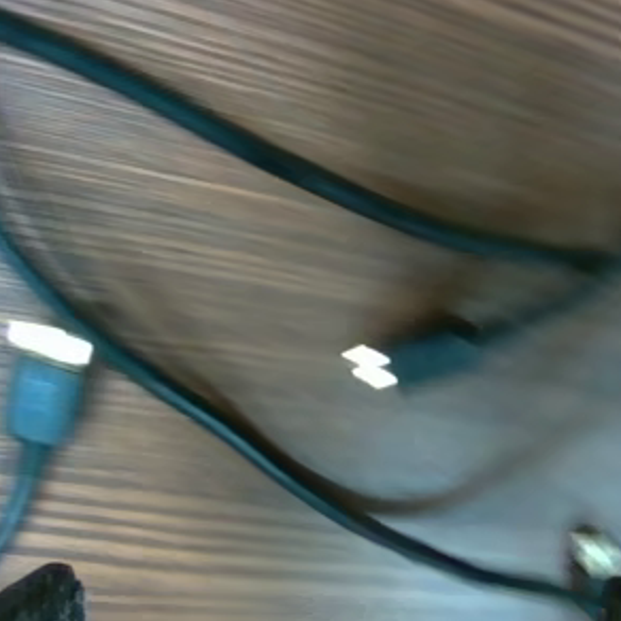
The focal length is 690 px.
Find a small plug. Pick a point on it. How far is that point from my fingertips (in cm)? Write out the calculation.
Where the fingertips would meet: at (341, 607), depth ≈ 9.5 cm
Small plug: at (52, 362), depth ≈ 14.5 cm
Forward = object depth - fingertip depth = 14.5 - 9.5 = 5.0 cm
Right of the fingertips ≈ -6.2 cm
Down from the fingertips ≈ -3.4 cm
Distance = √(forward² + right² + down²) = √(5.0² + (-6.2)² + (-3.4)²) = 8.7 cm
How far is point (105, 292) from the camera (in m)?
0.144
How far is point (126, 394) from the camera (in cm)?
15.4
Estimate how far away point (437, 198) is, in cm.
15.4
